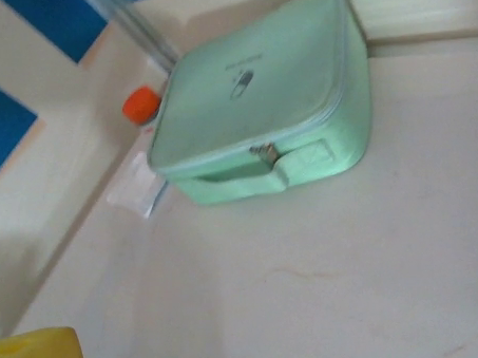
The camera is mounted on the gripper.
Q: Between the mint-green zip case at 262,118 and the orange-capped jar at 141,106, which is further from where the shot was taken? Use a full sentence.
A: Seen from the camera, of the orange-capped jar at 141,106 and the mint-green zip case at 262,118 the further one is the orange-capped jar.
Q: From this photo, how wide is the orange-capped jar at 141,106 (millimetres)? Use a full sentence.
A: The breadth of the orange-capped jar at 141,106 is about 50 mm.
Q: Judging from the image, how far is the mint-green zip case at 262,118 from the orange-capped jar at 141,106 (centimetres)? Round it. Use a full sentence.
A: distance from the mint-green zip case at 262,118 to the orange-capped jar at 141,106 is roughly 20 cm
